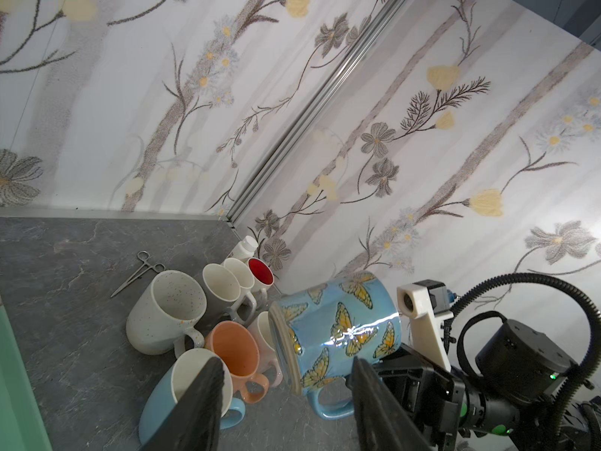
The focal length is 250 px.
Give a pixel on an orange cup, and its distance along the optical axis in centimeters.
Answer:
(233,352), 41.0 centimeters

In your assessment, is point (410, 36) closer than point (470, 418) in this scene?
No

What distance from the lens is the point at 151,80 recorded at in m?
0.437

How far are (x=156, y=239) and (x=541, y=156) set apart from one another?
93.3cm

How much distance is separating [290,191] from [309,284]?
29.9 cm

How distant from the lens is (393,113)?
2.454ft

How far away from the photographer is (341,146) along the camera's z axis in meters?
0.802

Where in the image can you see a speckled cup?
[168,312]

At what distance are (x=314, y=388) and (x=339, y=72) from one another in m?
0.815

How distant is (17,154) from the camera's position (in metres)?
0.365

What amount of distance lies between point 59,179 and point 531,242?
102.8 centimetres

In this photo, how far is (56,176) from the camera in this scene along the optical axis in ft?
1.387

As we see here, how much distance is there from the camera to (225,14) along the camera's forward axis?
0.454m

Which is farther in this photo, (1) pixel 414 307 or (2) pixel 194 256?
(2) pixel 194 256

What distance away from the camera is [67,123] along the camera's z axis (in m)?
0.385

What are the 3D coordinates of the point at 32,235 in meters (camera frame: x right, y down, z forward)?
(-0.415, 0.015, 0.371)

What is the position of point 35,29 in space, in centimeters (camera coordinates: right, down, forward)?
(-33.4, -22.9, 29.9)

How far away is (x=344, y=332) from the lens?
226 millimetres
